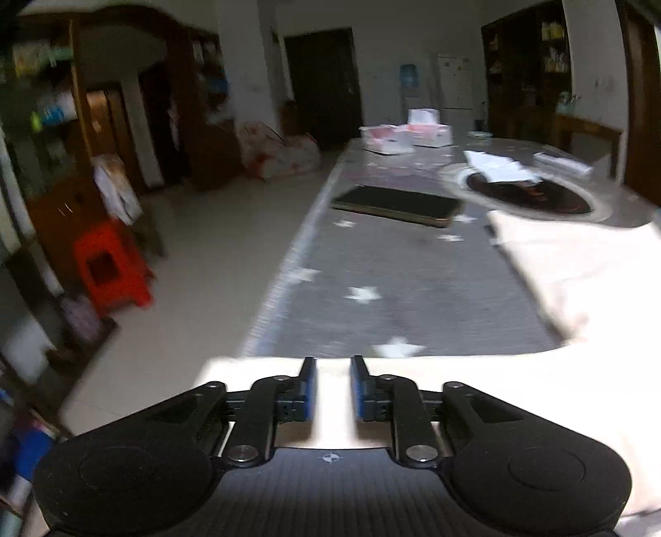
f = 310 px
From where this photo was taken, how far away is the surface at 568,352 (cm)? 14.2 cm.
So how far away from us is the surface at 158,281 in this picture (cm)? 176.0 cm.
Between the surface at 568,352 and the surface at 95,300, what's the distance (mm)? 1902 mm.
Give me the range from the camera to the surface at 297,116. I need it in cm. 398.4 cm.
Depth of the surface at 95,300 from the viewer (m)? 1.349 m.
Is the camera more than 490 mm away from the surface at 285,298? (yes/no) No.
